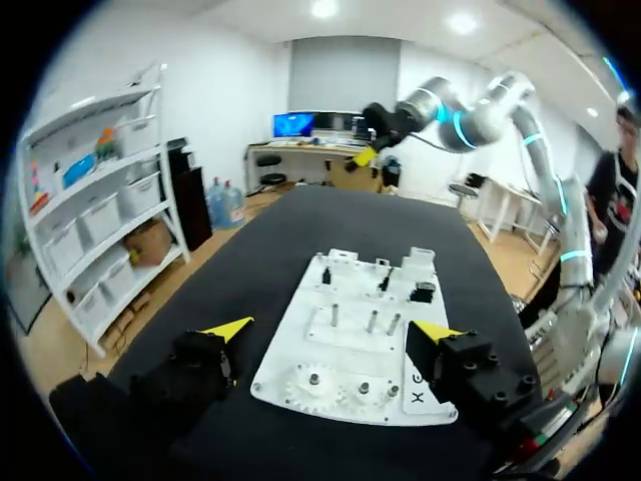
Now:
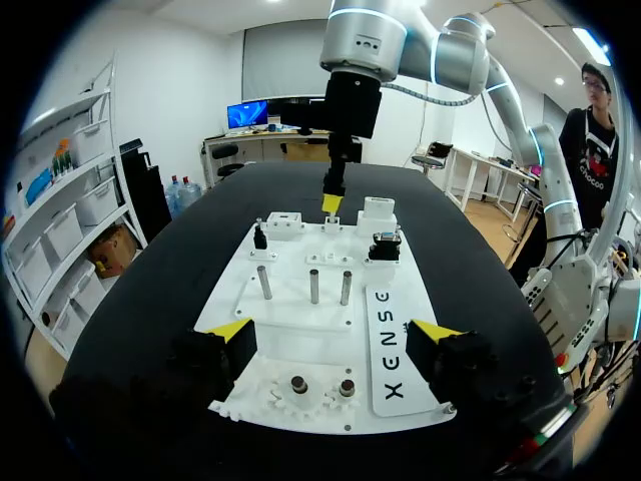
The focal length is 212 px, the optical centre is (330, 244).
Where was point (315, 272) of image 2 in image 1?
[375, 312]
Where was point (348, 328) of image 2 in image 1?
[391, 352]
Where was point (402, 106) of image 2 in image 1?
hidden
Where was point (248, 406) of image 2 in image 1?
[322, 403]
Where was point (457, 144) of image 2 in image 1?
[493, 175]
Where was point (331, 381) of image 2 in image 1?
[377, 388]
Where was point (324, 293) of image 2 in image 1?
[376, 325]
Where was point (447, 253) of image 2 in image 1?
[469, 298]
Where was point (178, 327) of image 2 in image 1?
[255, 340]
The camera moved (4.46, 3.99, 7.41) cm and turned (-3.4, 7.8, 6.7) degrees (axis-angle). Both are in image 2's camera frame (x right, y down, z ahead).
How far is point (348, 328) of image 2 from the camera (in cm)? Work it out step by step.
Same point in image 1: (391, 352)
Lens distortion: too large to triangulate
Depth ~ 18.8 cm
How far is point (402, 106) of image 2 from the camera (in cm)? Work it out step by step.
Same point in image 1: hidden, so can't triangulate
Depth ~ 228.9 cm
